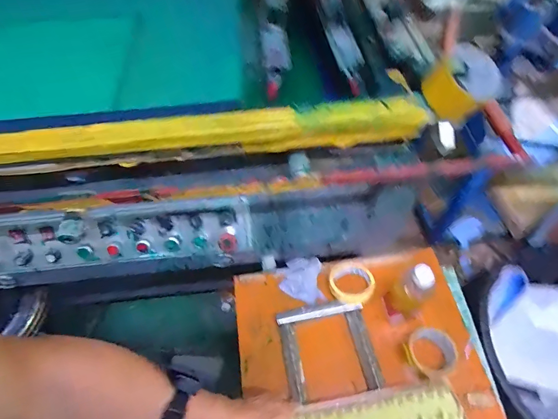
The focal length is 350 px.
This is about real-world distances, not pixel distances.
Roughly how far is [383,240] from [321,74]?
0.452 metres

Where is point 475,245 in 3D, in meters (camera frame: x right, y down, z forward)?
(0.798, 0.144, 1.421)

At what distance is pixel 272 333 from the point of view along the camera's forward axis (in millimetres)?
755

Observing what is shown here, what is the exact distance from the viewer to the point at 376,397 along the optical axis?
603 millimetres

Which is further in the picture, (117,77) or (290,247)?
(117,77)

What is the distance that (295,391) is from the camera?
2.176 feet

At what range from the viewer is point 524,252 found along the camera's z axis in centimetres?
124.1

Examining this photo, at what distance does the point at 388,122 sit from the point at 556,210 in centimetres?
104.8

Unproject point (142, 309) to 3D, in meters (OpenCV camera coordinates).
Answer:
(-0.546, 0.400, 1.400)

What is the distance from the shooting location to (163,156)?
0.538 m

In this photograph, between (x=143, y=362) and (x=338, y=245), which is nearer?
(x=143, y=362)

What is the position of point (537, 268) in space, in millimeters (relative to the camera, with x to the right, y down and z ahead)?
(873, 201, 1185)

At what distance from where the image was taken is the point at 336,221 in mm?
725

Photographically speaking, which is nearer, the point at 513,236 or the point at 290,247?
the point at 290,247

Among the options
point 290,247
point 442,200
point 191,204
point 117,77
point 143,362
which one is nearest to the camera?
point 143,362

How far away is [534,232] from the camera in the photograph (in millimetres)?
1249

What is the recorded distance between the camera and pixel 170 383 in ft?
1.346

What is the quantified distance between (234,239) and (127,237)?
22.2 centimetres

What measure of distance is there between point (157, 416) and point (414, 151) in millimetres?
560

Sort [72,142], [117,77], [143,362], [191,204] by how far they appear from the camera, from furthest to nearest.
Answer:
1. [117,77]
2. [191,204]
3. [72,142]
4. [143,362]

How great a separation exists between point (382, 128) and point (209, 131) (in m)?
0.255

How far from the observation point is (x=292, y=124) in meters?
0.504

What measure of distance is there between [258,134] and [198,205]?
240 mm
